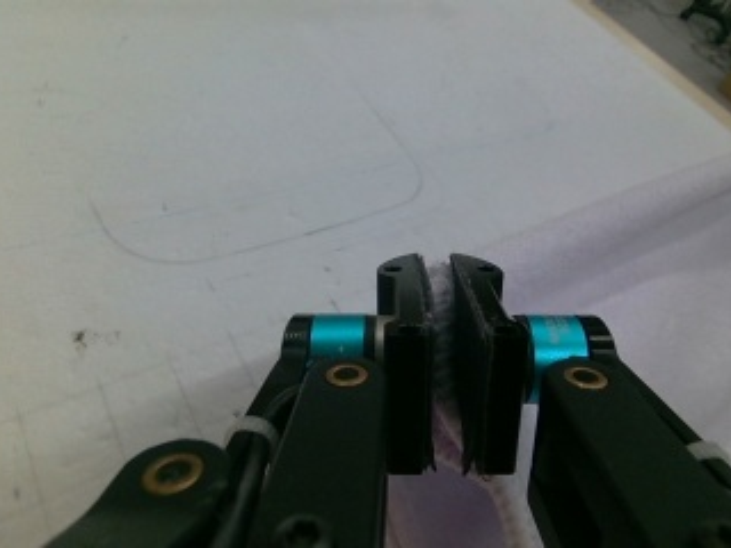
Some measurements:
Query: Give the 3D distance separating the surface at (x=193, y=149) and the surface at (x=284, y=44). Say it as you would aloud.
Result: eleven centimetres
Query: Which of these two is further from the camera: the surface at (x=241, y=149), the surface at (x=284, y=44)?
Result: the surface at (x=284, y=44)
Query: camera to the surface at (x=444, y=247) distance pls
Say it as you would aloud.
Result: twenty-two centimetres
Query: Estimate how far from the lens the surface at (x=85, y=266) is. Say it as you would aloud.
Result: seventeen centimetres
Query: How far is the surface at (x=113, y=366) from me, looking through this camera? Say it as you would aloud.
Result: fifteen centimetres
